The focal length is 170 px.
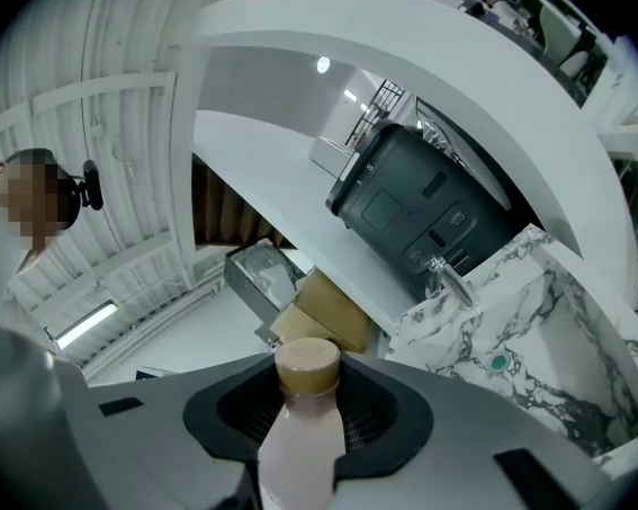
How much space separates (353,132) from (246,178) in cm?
530.4

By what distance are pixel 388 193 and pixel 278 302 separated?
1.30 meters

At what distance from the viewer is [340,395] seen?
84 millimetres

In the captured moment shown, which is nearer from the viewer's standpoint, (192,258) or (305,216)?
(305,216)

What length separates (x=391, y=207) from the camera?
691 millimetres

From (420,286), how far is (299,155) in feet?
5.98

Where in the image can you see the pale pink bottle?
(300,436)

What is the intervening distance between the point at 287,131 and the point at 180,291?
3347 millimetres

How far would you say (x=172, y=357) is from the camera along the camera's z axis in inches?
75.13

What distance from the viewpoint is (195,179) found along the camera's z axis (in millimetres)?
1553

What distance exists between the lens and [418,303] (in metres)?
1.03

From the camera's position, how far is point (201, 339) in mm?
2326

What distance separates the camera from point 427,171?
0.57 meters

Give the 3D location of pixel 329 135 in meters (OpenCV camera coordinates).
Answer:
(0.341, -3.929, 5.036)

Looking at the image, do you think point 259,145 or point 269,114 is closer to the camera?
point 259,145

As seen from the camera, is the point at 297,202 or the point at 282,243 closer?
the point at 297,202

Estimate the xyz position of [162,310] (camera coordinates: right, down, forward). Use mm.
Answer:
(-2596, 874, 2134)

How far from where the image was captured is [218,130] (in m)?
1.44
